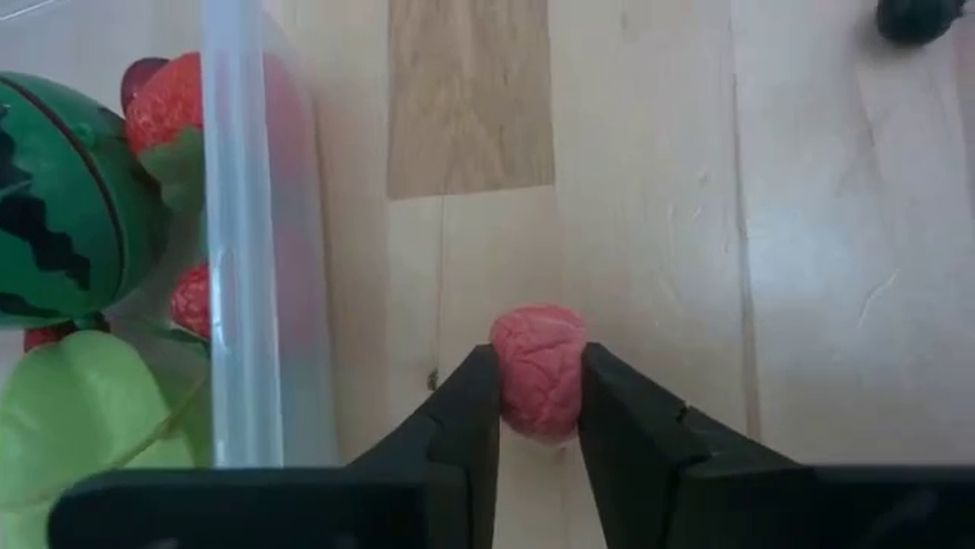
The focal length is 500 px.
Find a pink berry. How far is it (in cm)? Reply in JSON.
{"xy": [537, 371], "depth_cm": 9.8}
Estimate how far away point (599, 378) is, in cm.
8.7
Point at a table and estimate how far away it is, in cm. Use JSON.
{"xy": [792, 229], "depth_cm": 11.1}
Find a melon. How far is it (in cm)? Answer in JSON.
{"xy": [55, 199], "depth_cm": 10.3}
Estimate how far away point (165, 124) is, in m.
0.109
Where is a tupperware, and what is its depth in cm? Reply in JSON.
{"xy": [244, 229], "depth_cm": 8.8}
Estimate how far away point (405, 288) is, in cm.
13.3
